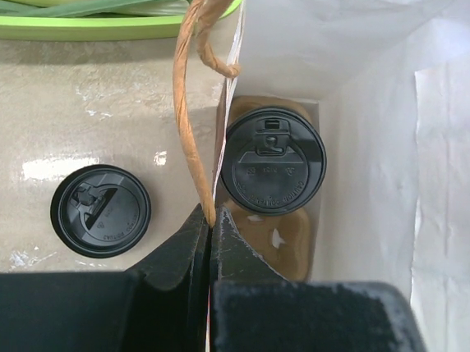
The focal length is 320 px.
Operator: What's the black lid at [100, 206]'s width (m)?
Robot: 0.091 m.
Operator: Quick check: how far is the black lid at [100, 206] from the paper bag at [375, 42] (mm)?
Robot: 289 mm.
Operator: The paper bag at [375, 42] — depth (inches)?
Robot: 8.8 in.
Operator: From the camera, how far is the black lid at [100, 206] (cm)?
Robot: 32.8 cm.
